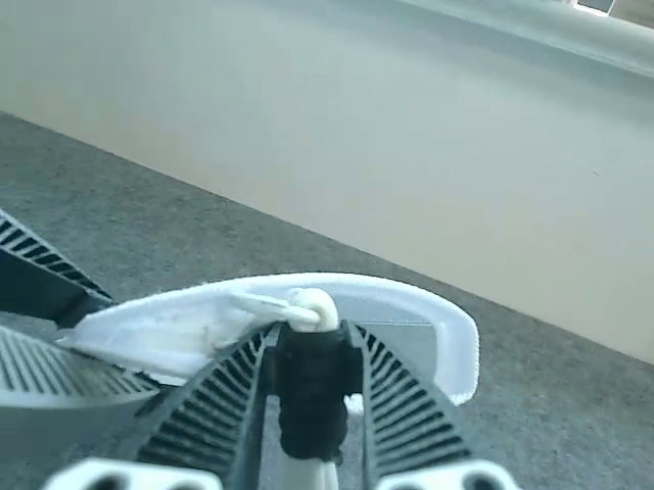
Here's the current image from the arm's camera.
The distance from the camera to point [351, 41] is 0.429 meters.
The actual distance between point [351, 41] and point [616, 140] is close to 0.261 meters.
The camera sees point [549, 143] at a depth of 0.431 meters.
The distance between the camera and point [137, 356] comes out to 0.144 meters.
